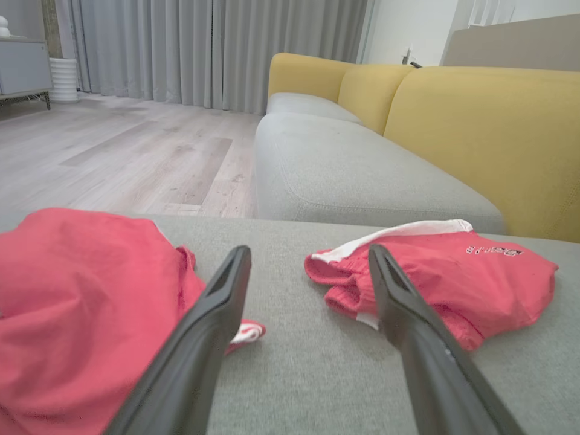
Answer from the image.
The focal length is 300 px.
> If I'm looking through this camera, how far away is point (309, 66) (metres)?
about 2.592 metres
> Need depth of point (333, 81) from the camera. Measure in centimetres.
about 259.5 centimetres
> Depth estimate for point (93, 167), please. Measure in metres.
about 1.468 metres
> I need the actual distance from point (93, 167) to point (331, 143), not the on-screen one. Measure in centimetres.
about 120.8 centimetres
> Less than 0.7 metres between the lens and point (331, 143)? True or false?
false
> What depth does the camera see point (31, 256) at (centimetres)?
about 17.9 centimetres
